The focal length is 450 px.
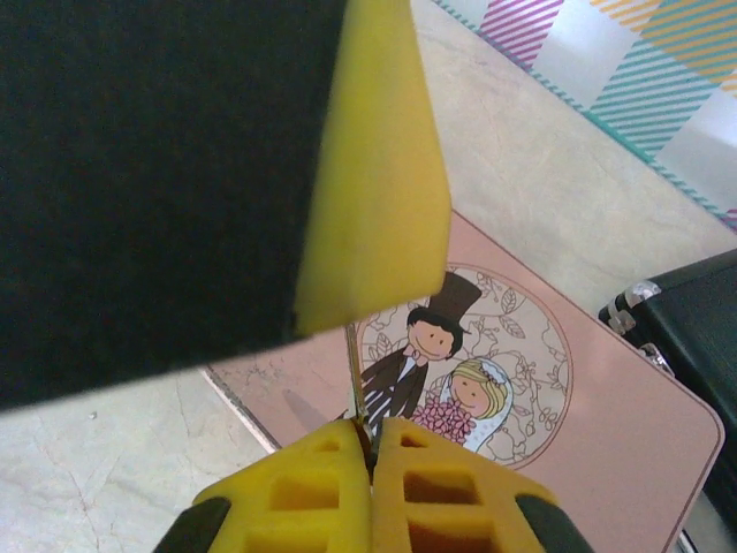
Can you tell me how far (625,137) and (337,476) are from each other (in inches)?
21.20

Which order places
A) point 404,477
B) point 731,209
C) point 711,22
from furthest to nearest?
point 731,209
point 711,22
point 404,477

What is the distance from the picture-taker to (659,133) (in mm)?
458

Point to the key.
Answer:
[355, 381]

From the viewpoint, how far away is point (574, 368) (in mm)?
244

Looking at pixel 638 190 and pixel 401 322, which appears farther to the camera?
pixel 638 190

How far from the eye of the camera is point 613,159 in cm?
45.7

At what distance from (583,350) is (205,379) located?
239mm

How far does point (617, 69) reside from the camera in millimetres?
460

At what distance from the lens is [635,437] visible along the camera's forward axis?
0.229 metres

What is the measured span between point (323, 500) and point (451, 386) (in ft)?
0.558

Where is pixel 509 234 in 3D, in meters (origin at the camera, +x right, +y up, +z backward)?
(0.128, 0.038, -0.396)

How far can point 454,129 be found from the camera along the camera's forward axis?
45.5 centimetres

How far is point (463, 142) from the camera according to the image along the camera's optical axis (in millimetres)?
448

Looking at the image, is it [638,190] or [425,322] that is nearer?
[425,322]

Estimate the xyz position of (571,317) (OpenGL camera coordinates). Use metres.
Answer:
(0.120, -0.023, -0.260)

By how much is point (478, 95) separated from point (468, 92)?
0.011m

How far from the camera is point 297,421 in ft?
0.714
